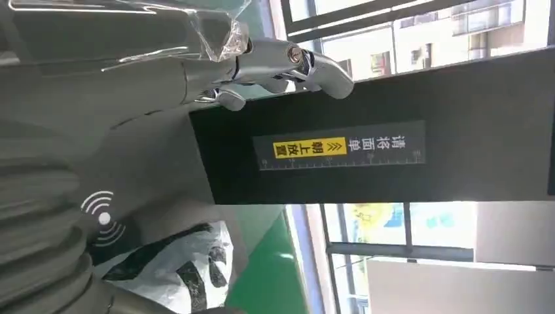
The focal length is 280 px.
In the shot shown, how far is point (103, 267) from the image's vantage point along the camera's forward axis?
0.847 feet
